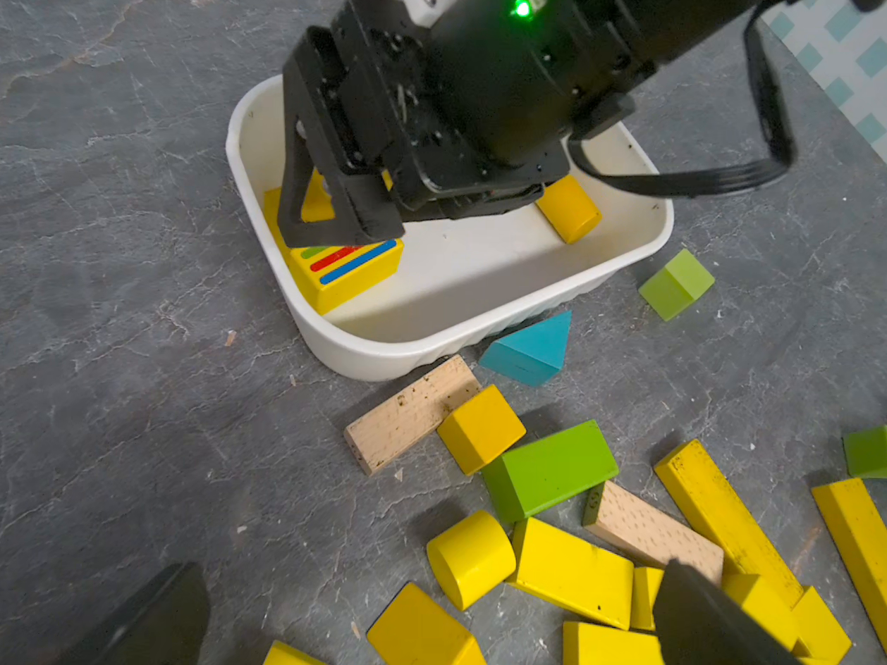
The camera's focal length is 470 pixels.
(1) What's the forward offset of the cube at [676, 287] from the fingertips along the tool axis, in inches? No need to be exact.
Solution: Counting only the direction the gripper points, the cube at [676, 287] is ahead of the jaw tips by 9 in.
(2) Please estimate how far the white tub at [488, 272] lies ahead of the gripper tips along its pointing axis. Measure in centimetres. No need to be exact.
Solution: The axial distance from the jaws to the white tub at [488, 272] is 23 cm.
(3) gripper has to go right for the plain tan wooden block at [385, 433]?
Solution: no
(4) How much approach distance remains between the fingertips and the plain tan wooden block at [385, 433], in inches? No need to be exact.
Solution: The plain tan wooden block at [385, 433] lies ahead of the gripper tips, along the gripper axis, by 5 in.
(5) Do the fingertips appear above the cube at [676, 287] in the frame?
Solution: No.
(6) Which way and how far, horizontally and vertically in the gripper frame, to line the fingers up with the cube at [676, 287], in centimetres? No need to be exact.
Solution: The alignment correction needed for the cube at [676, 287] in the end effector's frame is 17 cm to the right and 3 cm down.
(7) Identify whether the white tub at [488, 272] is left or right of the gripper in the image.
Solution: Relative to the gripper, the white tub at [488, 272] is on the right.
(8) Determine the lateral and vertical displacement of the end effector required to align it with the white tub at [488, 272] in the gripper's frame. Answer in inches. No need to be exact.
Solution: The in-plane displacement from the gripper axis to the white tub at [488, 272] amounts to 2 in to the right and 1 in down.
